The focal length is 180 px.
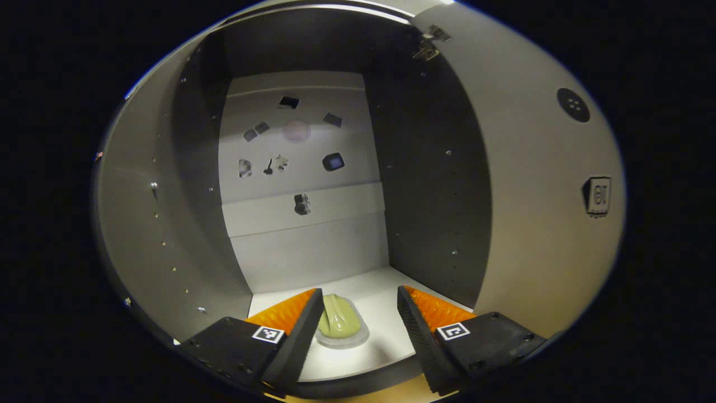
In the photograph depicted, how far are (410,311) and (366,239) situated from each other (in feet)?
1.013

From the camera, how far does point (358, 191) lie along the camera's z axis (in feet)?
1.278

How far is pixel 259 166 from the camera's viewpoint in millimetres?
321

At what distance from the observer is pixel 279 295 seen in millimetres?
324

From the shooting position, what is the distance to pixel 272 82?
1.007 ft

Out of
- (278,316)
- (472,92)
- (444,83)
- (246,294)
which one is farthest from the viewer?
(246,294)

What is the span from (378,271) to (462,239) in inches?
10.05

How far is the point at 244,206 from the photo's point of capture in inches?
12.12

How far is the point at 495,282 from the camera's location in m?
0.144

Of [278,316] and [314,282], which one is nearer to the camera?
[278,316]

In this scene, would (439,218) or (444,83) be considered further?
(439,218)

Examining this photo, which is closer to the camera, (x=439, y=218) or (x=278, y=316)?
(x=278, y=316)

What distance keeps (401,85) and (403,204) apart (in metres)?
0.264

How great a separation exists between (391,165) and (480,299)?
1.043 ft

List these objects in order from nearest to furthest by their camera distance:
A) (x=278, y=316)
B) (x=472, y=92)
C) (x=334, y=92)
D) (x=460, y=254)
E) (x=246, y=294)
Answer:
1. (x=278, y=316)
2. (x=472, y=92)
3. (x=460, y=254)
4. (x=246, y=294)
5. (x=334, y=92)

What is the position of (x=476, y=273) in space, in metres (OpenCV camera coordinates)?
(0.165, 0.108, 0.187)

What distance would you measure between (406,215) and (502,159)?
228 mm

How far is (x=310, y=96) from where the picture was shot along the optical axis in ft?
1.145

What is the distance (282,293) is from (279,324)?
1.049 ft

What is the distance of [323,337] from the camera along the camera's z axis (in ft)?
0.618

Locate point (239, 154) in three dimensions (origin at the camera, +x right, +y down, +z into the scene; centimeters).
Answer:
(-24.3, -11.8, 30.3)

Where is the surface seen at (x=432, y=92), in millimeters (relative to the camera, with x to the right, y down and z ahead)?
(112, -186, 195)

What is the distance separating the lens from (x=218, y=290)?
17.9 centimetres
